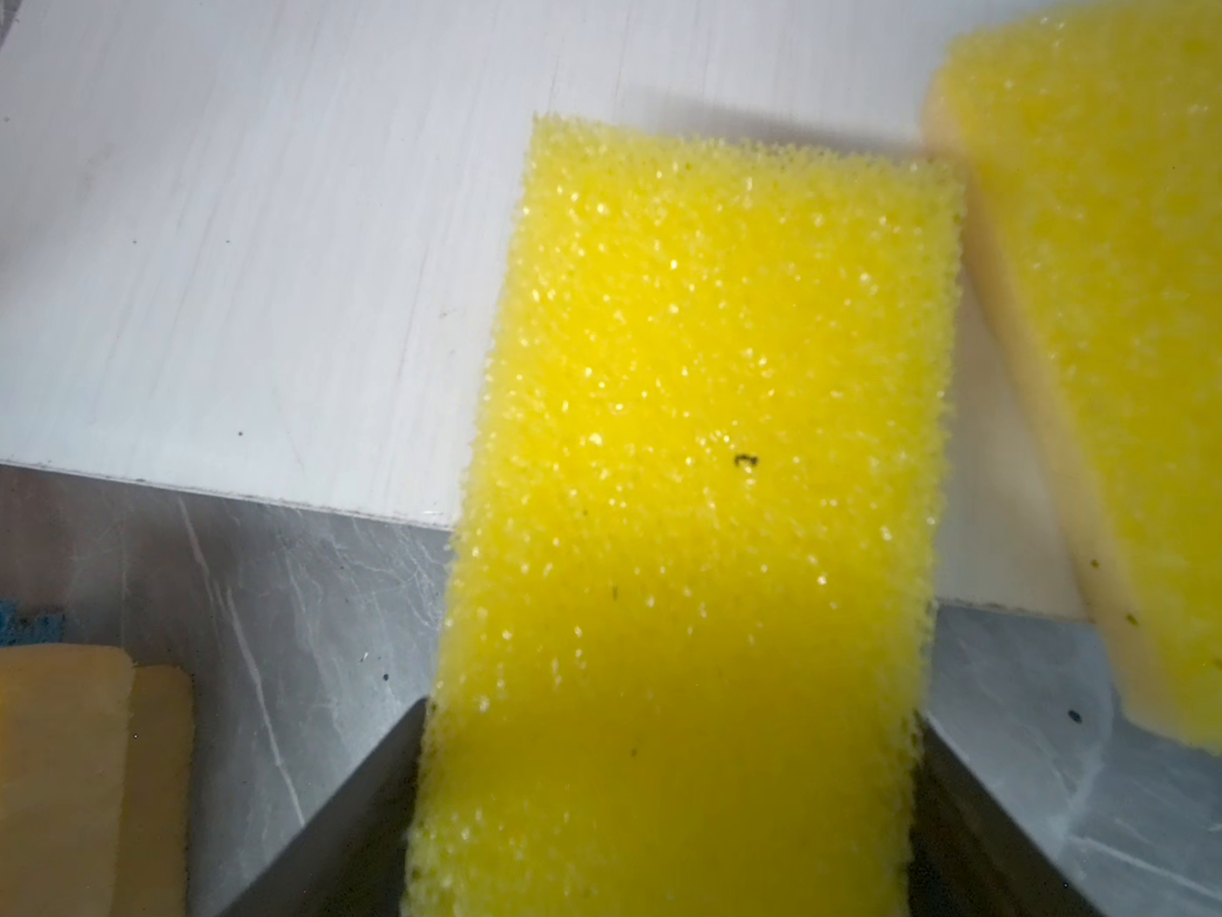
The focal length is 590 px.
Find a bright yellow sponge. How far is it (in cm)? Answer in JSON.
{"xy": [669, 743], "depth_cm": 7.6}
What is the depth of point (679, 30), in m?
0.147
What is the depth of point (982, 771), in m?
0.154
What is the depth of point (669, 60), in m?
0.145
